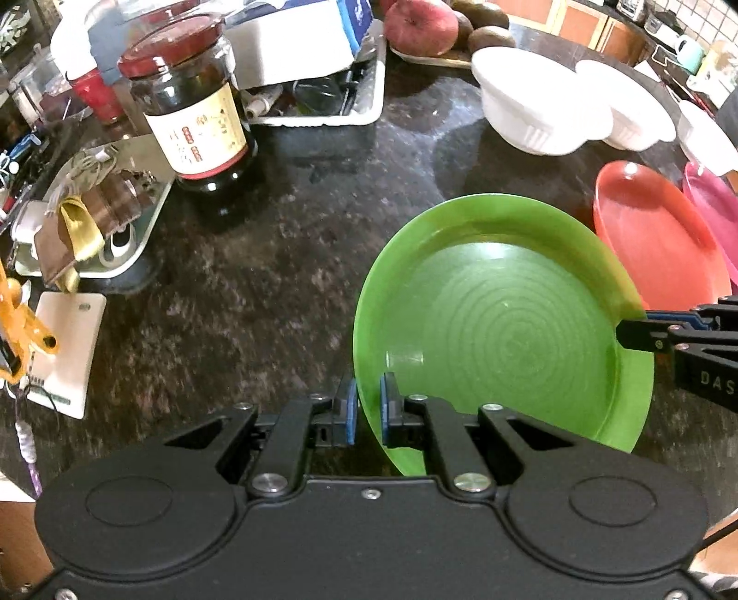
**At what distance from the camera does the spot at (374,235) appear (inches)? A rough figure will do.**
9

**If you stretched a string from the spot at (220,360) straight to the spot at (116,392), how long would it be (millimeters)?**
85

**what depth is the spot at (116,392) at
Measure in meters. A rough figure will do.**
0.18

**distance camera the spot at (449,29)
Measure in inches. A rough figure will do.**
11

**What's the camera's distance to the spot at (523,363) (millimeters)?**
182

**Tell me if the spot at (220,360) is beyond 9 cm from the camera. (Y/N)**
Y

